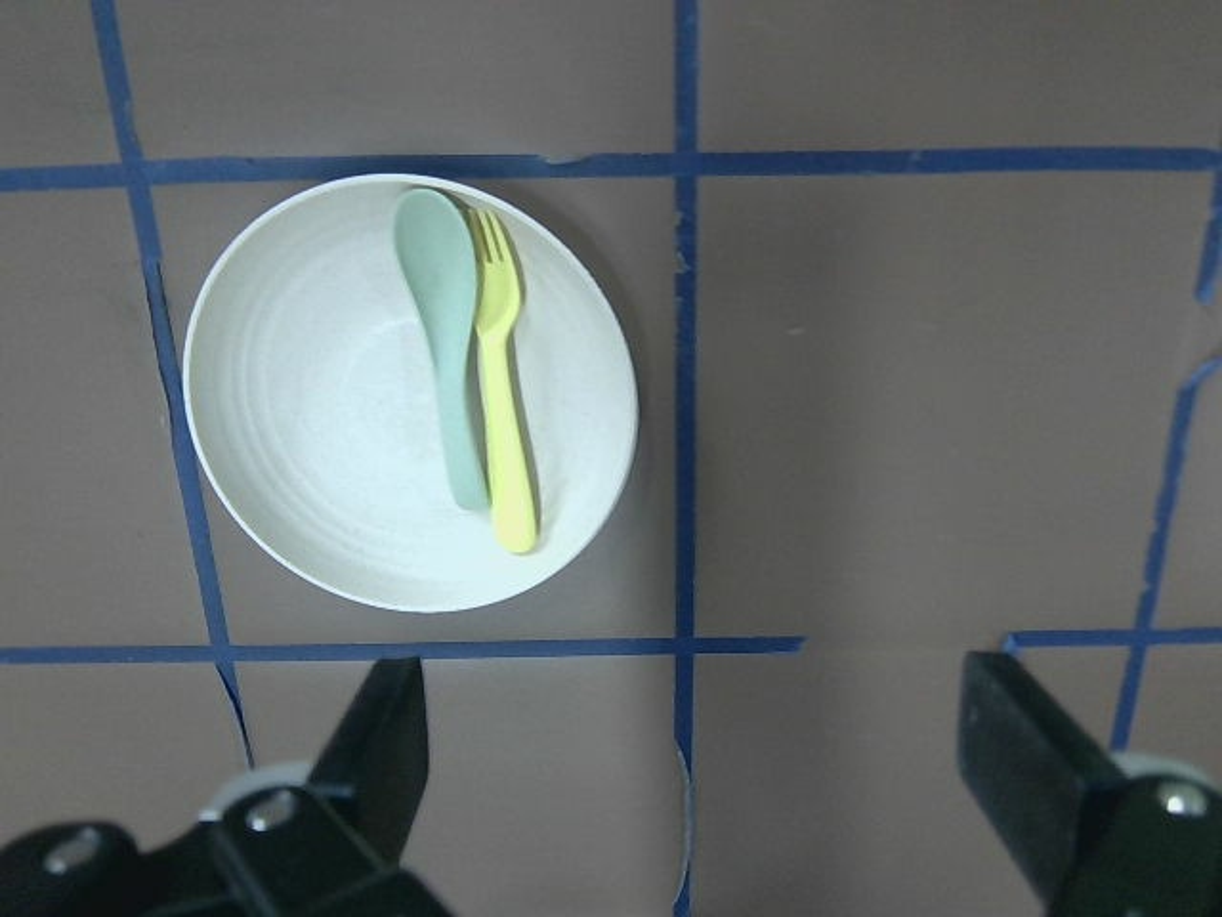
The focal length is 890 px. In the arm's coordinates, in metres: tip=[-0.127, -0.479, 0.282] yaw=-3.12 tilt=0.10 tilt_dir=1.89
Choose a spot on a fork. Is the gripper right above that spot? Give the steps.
Fork: at (516, 524)
Spot straight below the gripper: (646, 366)
Offset right in the picture ≈ -0.063 m
Offset up in the picture ≈ -0.071 m
Picture right, in the arm's axes = (cos(yaw), sin(yaw)) = (cos(-3.12), sin(-3.12)) = (-1.000, -0.022)
Picture up, in the arm's axes = (-sin(yaw), cos(yaw)) = (0.022, -1.000)
Move = offset right · picture right + offset up · picture up = -0.063 · (-1.000, -0.022) + (-0.071) · (0.022, -1.000) = (0.061, 0.072) m
Target = tip + move = (-0.127, -0.479) + (0.061, 0.072) = (-0.066, -0.407) m
Distance to move = √(0.061² + 0.072²) = 0.094 m
Lined up (within 0.02 m)? 0.094 ≥ 0.02, so no
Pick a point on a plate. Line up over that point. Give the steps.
Plate: at (308, 371)
Spot straight below the gripper: (646, 366)
Offset right in the picture ≈ -0.156 m
Offset up in the picture ≈ 0.000 m
Picture right, in the arm's axes = (cos(yaw), sin(yaw)) = (cos(-3.12), sin(-3.12)) = (-1.000, -0.022)
Picture up, in the arm's axes = (-sin(yaw), cos(yaw)) = (0.022, -1.000)
Move = offset right · picture right + offset up · picture up = -0.156 · (-1.000, -0.022) + 0.000 · (0.022, -1.000) = (0.156, 0.003) m
Target = tip + move = (-0.127, -0.479) + (0.156, 0.003) = (0.029, -0.476) m
Distance to move = √(0.156² + 0.003²) = 0.156 m
Lined up before the move (within 0.02 m)? 0.156 ≥ 0.02, so no
